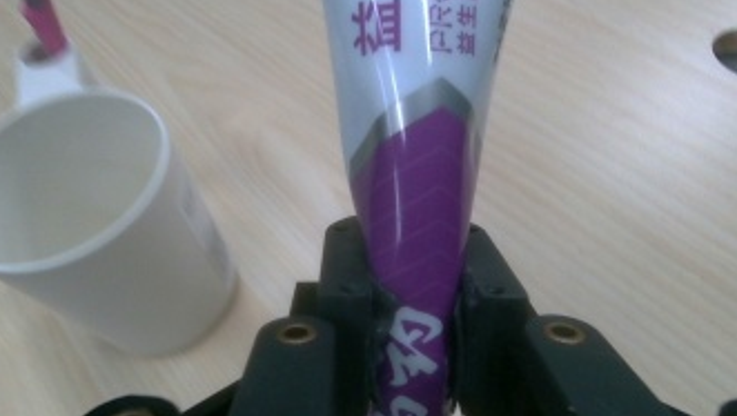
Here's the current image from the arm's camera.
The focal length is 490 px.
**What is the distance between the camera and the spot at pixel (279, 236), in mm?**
252mm

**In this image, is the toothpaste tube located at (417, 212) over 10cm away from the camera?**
No

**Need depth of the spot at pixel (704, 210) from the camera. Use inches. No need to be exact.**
10in

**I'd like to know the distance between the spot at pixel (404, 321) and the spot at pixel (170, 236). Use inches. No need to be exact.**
5in

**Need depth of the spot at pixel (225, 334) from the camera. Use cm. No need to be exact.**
22cm

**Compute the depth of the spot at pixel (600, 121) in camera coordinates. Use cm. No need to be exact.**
28cm

